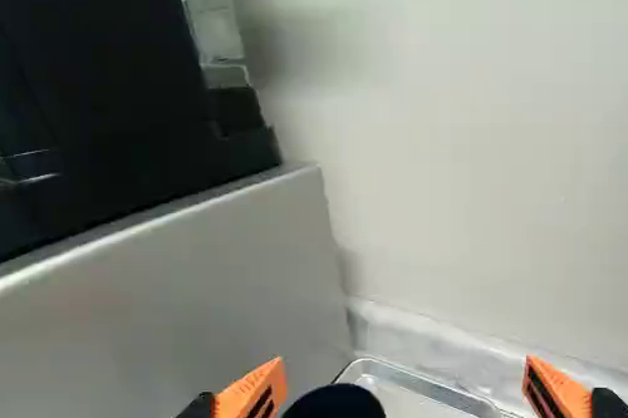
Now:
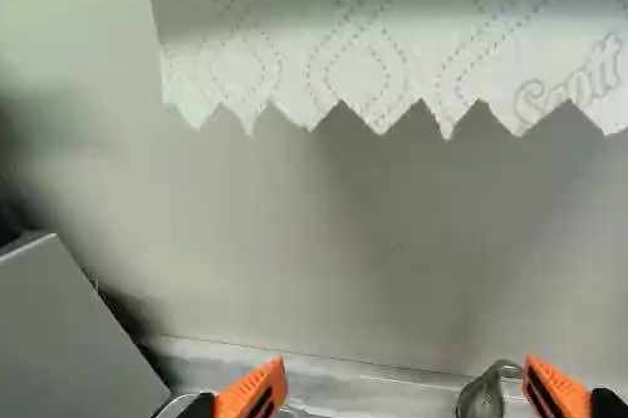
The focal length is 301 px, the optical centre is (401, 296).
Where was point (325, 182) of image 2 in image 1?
out of view
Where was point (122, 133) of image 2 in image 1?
[407, 58]
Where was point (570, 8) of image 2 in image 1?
out of view
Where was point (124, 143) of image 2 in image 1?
[405, 71]
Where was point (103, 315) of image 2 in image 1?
[331, 263]
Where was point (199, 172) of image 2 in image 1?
[485, 105]
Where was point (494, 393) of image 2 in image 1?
out of view
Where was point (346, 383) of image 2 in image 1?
hidden
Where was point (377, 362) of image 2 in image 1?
[609, 363]
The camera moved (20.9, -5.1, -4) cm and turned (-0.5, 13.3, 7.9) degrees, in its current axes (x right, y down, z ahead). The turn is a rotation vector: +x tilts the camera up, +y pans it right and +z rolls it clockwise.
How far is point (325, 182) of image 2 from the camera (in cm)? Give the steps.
Same point in image 1: out of view, so can't triangulate
Depth by eye ~ 30.9 cm
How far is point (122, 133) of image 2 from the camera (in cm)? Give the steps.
Same point in image 1: (407, 58)
Lens distortion: too large to triangulate
Depth by eye ~ 31.6 cm
